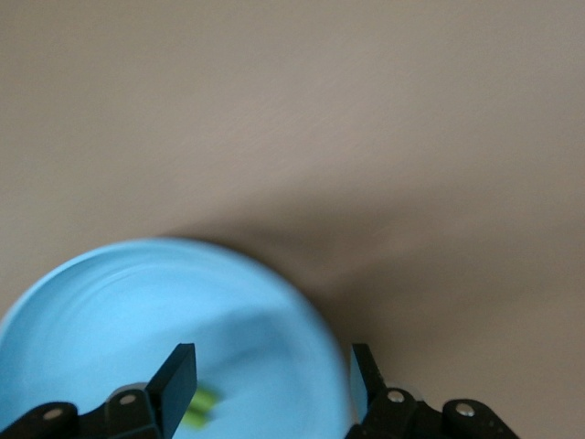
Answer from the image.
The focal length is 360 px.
**What is the distance between the point at [401, 150] and the green letter located at [204, 405], measured point to point?
(a) 823 mm (b) 393 mm (c) 188 mm**
c

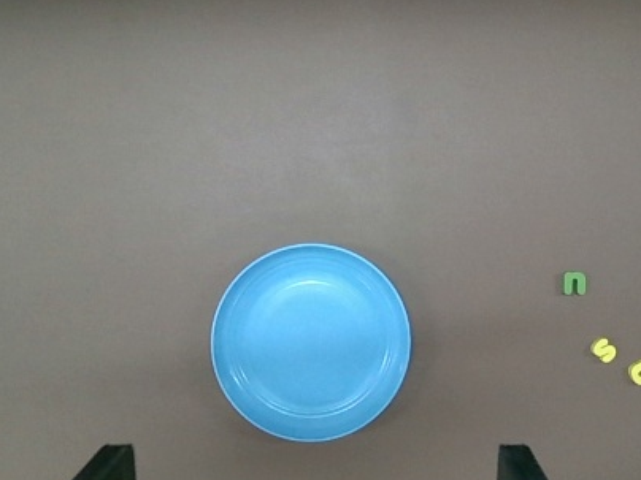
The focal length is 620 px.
**What is the distance between the point at [560, 106] and the blue plate located at [311, 342], measured point to point?
(a) 359 mm (b) 622 mm**
a

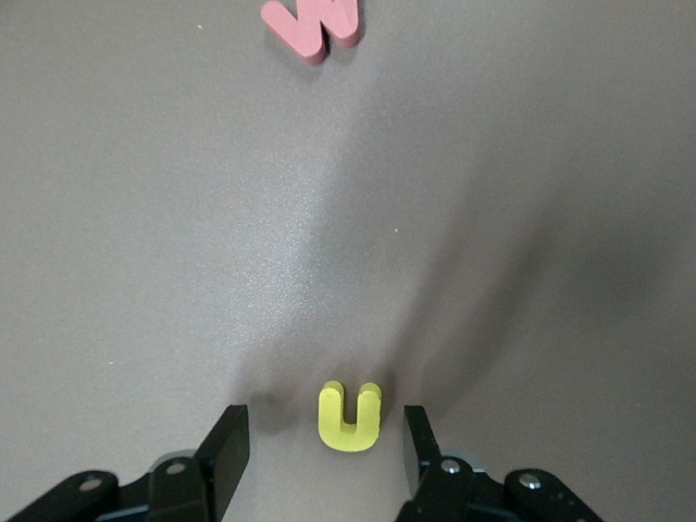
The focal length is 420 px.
**What is the distance between the point at [312, 310] and the u-shaped letter located at [349, 438], measured point to point?
(a) 32 mm (b) 13 mm (c) 20 mm (d) 50 mm**
d

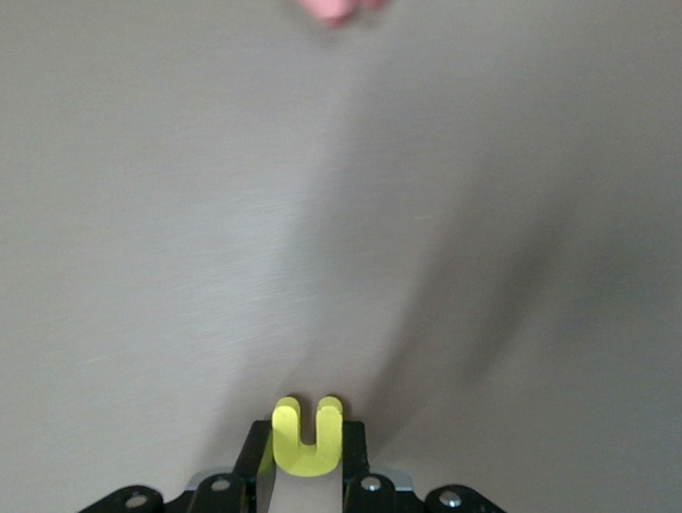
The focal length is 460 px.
**What is the distance between the point at [621, 41] and the yellow u-shaped letter located at [307, 462], measured point to point?
(a) 169 mm (b) 312 mm**
a

